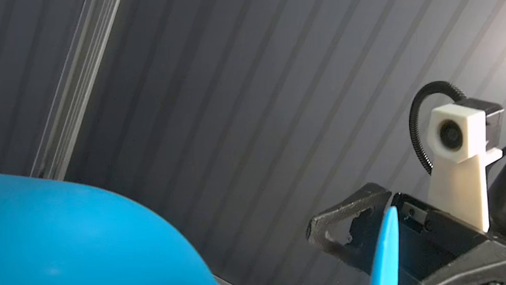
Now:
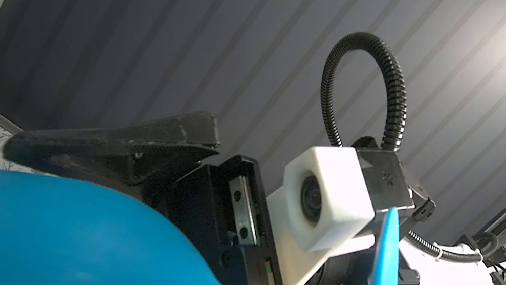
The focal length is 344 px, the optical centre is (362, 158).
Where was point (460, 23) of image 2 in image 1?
[481, 34]
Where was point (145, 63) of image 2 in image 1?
[199, 138]
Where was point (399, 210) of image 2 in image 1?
moved
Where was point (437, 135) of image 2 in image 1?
hidden
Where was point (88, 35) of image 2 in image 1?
[150, 124]
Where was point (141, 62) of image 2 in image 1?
[196, 138]
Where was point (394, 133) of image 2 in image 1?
moved
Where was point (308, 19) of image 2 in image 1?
[334, 66]
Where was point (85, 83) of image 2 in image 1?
[153, 167]
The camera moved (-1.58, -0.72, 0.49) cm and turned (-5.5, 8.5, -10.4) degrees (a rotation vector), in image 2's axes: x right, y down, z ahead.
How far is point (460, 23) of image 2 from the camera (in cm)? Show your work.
In image 1: (481, 34)
Lens distortion: small, but non-square pixels can throw off triangulation
Depth ~ 63.6 cm
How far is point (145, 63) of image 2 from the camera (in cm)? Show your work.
In image 1: (199, 138)
Lens distortion: small, but non-square pixels can throw off triangulation
Depth ~ 63.3 cm
